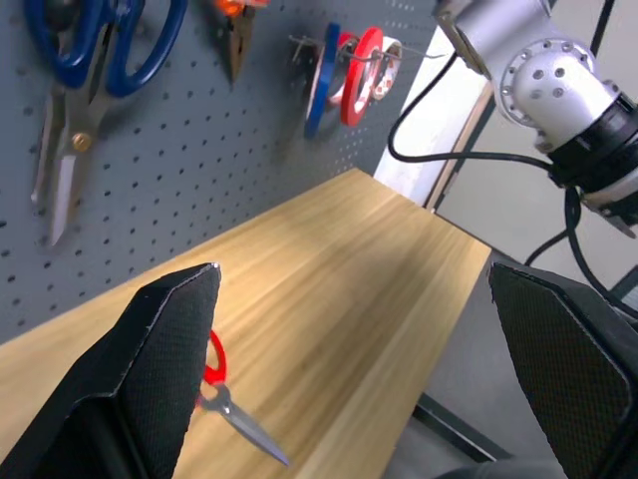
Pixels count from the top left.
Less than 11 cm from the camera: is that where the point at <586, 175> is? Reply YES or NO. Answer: NO
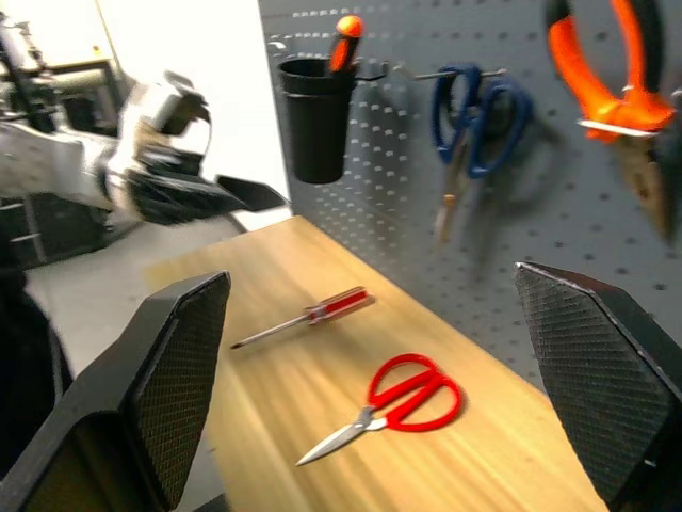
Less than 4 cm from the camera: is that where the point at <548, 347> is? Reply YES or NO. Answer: NO
